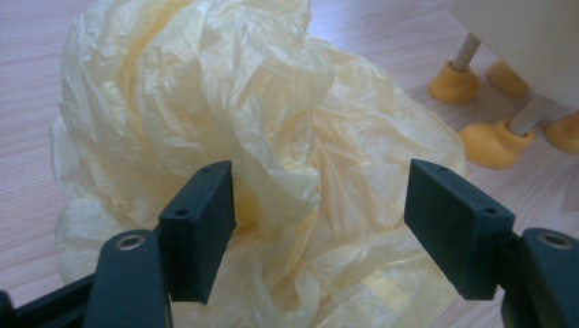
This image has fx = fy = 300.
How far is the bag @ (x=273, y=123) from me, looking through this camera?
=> Measured from the camera, the bag @ (x=273, y=123) is 9.4 centimeters away.
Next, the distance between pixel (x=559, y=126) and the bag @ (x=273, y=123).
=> The distance separating pixel (x=559, y=126) and the bag @ (x=273, y=123) is roughly 28.7 centimeters.
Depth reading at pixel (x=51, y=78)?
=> The range from the camera to pixel (x=51, y=78) is 25.5 centimeters.
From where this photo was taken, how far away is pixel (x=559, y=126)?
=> Pixel (x=559, y=126) sits 25.4 centimeters from the camera.
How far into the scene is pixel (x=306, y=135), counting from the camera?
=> Pixel (x=306, y=135) sits 10.6 centimeters from the camera.
